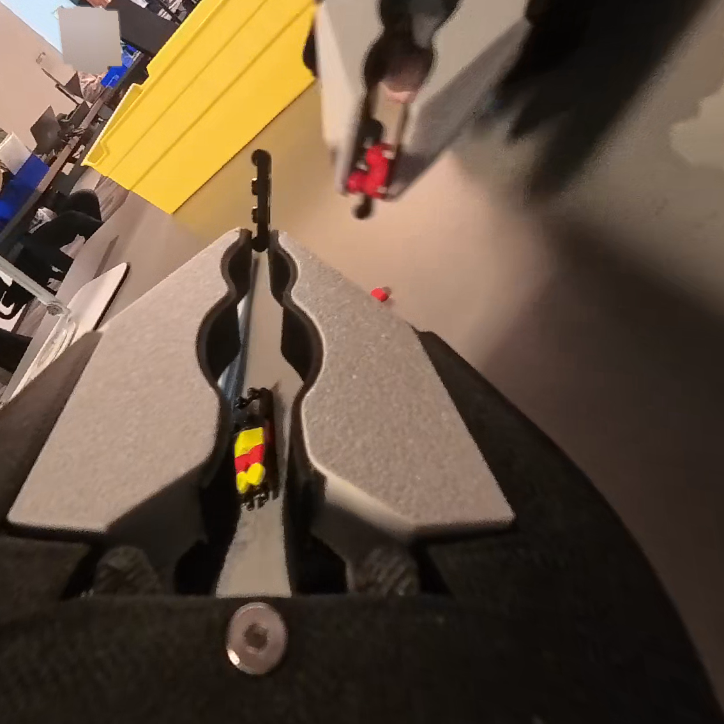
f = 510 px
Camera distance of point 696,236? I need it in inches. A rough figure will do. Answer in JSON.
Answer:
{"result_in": 6}
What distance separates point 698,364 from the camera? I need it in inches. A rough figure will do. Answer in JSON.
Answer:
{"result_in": 6}
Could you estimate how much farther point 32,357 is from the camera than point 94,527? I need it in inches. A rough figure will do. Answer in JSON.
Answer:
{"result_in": 21}
